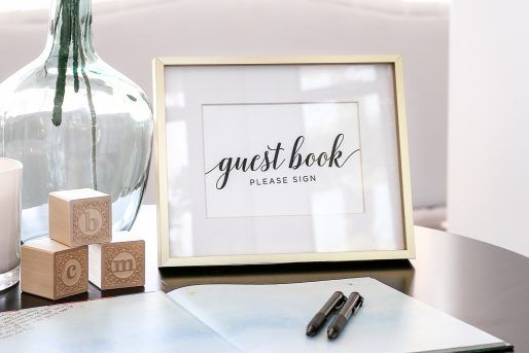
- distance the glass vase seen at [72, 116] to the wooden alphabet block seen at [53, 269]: 0.2 meters.
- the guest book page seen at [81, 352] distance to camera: 1.5 meters.
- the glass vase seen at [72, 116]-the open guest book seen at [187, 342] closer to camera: The open guest book.
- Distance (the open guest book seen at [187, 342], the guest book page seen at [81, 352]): 0.1 meters.
